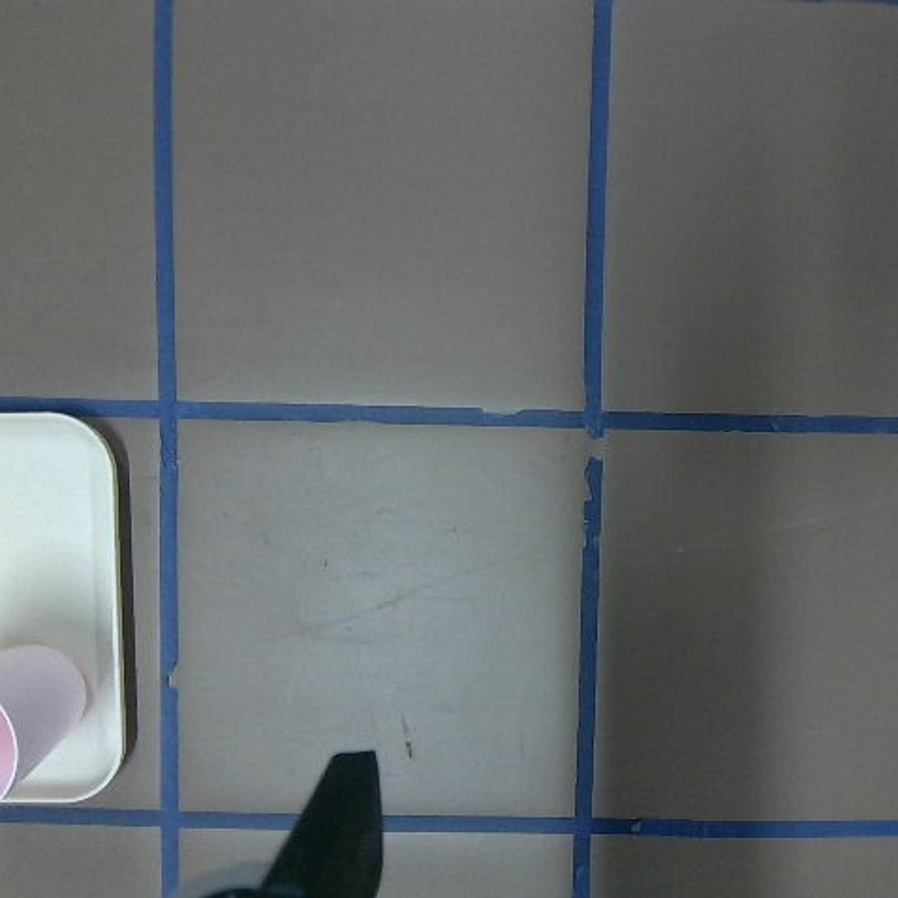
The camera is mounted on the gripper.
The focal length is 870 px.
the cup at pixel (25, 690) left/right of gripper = left
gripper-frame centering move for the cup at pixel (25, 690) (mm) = left by 293 / down by 94
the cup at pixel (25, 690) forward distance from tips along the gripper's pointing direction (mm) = 270
